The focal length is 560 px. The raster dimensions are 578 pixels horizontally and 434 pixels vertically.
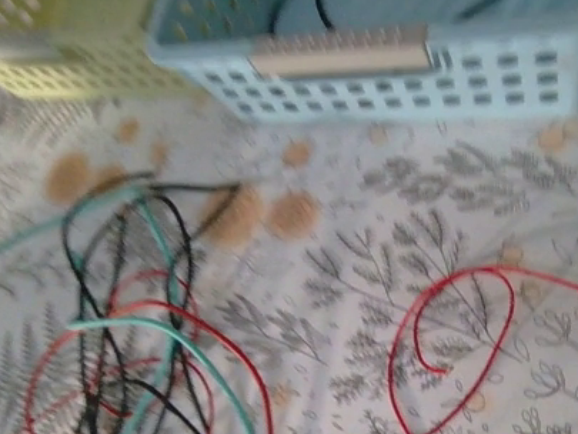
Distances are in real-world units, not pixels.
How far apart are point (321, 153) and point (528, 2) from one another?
5.30 inches

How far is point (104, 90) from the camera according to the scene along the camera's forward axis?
1.327 feet

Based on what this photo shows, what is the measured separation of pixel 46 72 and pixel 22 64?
0.60 inches

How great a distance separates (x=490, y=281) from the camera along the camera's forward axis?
25.0 centimetres

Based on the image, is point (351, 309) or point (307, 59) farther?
point (351, 309)

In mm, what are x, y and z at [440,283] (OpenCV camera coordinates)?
(72, 32, 260)

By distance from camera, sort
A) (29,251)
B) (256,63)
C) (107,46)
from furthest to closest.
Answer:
(29,251), (107,46), (256,63)

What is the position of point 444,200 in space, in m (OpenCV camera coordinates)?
(0.078, -0.008, 0.275)

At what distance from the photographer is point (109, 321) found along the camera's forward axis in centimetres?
28.2

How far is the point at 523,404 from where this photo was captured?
225 millimetres

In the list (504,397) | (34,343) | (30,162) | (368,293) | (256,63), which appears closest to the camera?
(504,397)

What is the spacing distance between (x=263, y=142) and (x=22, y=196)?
0.202 m

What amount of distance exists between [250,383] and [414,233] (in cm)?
11.4

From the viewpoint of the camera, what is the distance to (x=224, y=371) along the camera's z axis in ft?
0.969

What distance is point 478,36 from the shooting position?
20.5 centimetres

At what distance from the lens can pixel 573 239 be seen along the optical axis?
241mm

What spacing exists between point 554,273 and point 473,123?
89 mm

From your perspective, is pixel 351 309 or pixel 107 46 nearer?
pixel 351 309

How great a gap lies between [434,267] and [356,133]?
0.302 ft

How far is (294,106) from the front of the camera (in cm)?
30.8

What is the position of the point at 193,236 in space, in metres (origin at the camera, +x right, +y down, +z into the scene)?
(-0.056, 0.012, 0.338)

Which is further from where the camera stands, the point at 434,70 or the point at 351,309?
the point at 351,309

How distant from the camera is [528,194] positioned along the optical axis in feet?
0.844
